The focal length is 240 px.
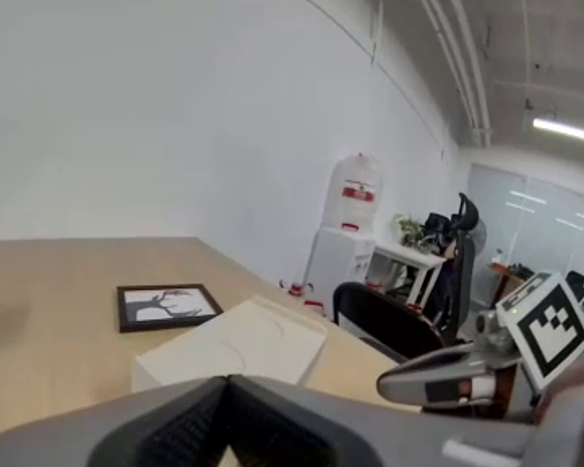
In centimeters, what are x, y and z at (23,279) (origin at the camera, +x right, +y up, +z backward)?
(-55.8, -8.7, -31.2)

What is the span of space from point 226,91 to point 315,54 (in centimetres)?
65.9

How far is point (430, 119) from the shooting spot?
2768 millimetres

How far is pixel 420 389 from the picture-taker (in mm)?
189

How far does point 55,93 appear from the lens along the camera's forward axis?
481 millimetres

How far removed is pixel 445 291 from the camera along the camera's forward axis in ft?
8.177

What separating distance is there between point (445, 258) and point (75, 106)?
2978 millimetres

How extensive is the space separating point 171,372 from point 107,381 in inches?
4.70

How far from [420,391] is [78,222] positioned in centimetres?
94.5

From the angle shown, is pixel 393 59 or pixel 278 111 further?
pixel 393 59

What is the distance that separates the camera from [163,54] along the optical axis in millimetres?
709

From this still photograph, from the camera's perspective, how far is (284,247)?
1.423 m

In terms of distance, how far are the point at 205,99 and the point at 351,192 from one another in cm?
97.5

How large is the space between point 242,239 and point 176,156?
50.9 cm

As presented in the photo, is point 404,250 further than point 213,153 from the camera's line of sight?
Yes

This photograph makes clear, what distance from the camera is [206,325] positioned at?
0.289 metres

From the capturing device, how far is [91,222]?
2.144 feet

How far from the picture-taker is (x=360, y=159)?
4.919 ft

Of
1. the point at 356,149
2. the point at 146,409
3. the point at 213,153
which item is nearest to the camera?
the point at 146,409

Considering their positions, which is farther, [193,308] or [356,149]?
[356,149]

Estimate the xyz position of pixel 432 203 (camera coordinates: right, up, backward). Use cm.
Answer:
(191.6, 42.2, -334.1)

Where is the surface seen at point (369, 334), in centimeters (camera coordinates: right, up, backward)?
(28.0, -34.3, -83.2)

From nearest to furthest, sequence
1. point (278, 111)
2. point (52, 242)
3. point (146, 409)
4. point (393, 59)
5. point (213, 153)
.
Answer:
point (146, 409) → point (52, 242) → point (213, 153) → point (278, 111) → point (393, 59)
